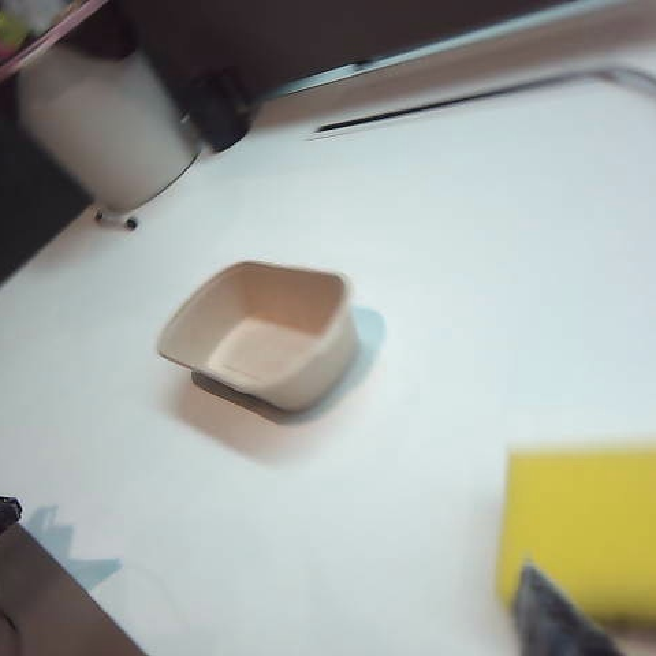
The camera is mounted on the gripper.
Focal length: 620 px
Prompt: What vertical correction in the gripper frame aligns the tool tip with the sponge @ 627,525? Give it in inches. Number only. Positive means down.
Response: 4.4

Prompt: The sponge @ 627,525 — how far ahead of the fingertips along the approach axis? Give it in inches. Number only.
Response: 4.2

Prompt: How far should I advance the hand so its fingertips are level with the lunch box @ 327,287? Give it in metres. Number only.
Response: 0.352

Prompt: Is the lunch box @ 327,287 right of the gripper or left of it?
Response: right

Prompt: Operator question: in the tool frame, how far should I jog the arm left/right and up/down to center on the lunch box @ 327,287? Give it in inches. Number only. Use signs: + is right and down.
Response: (0.7, 5.4)

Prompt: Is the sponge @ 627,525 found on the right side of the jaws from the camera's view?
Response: yes

